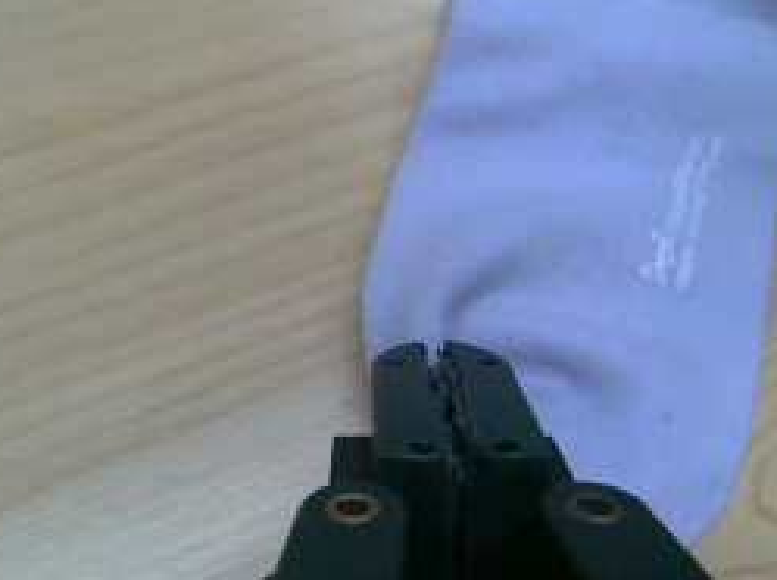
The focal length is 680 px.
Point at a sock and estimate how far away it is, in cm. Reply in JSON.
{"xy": [613, 176], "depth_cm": 13.7}
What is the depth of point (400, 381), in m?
0.094
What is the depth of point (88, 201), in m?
0.142
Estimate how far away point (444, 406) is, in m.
0.093
